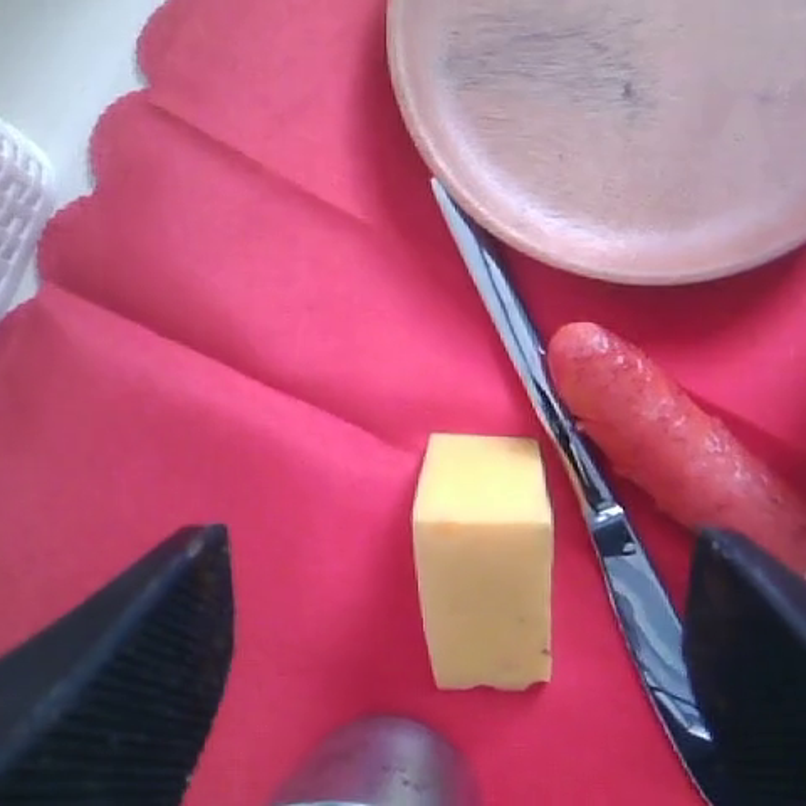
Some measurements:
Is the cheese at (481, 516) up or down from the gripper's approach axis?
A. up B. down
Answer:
B.
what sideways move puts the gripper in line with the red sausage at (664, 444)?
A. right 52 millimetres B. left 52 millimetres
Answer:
A.
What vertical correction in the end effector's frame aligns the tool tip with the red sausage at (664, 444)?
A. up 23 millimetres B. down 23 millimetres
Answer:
B.
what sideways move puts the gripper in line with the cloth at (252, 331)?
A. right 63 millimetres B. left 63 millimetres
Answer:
B.
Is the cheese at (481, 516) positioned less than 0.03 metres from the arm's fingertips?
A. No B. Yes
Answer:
A.
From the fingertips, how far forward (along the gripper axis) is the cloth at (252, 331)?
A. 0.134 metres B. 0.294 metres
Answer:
A.
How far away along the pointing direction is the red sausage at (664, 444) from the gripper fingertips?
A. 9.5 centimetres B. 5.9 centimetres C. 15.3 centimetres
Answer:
A.
